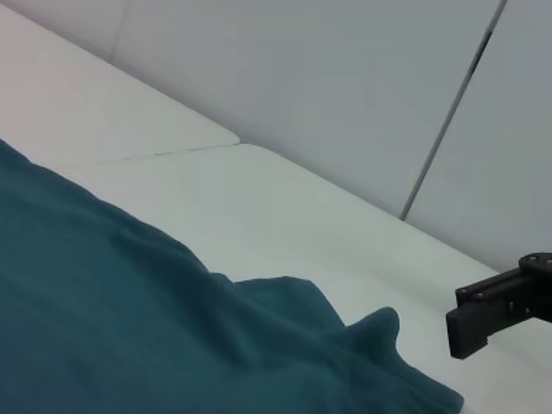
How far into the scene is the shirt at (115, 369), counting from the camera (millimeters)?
It's roughly 446 mm from the lens.
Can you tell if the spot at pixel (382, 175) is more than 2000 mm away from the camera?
No.
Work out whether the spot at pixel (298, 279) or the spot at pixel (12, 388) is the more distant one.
The more distant is the spot at pixel (298, 279).
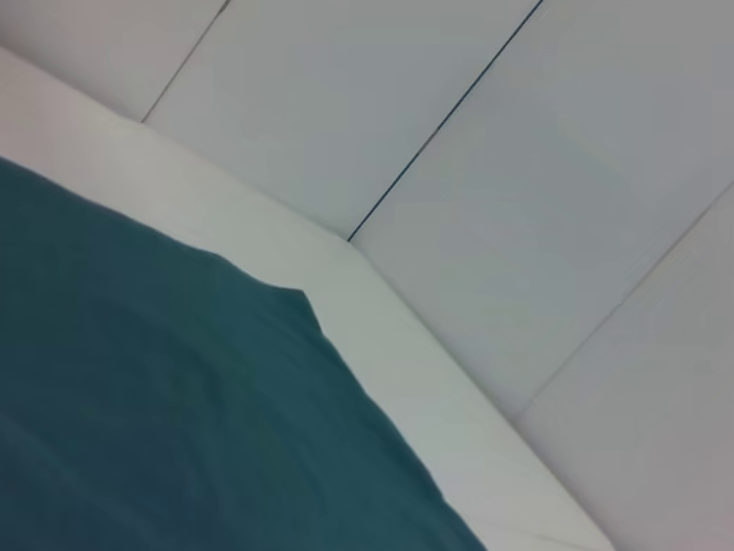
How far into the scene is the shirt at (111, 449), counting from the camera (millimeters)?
It's roughly 404 mm from the lens.
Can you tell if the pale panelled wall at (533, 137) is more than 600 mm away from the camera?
Yes.
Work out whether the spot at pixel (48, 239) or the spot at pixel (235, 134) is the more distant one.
The more distant is the spot at pixel (235, 134).
